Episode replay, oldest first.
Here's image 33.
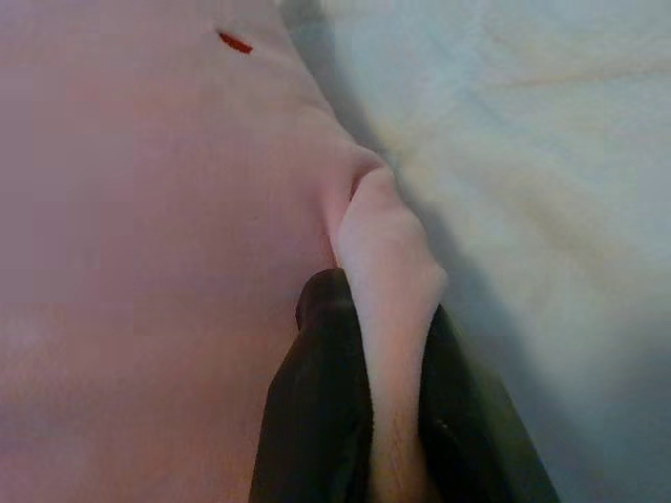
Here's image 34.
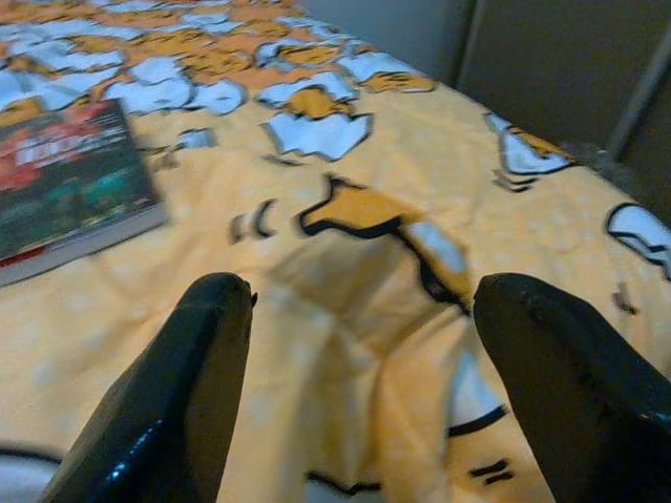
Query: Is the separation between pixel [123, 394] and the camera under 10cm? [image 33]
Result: yes
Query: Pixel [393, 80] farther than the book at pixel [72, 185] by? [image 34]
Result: From the viewpoint, pixel [393, 80] is farther than the book at pixel [72, 185] by approximately 31.7cm.
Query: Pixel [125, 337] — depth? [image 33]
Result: Pixel [125, 337] lies at roughly 8.7cm from the camera.
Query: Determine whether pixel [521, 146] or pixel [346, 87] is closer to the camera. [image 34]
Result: Of pixel [521, 146] and pixel [346, 87], the lower depth value goes to pixel [521, 146].
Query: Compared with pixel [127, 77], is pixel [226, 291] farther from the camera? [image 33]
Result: no
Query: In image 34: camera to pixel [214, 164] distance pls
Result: Looking through the camera, pixel [214, 164] is about 27.1cm away.
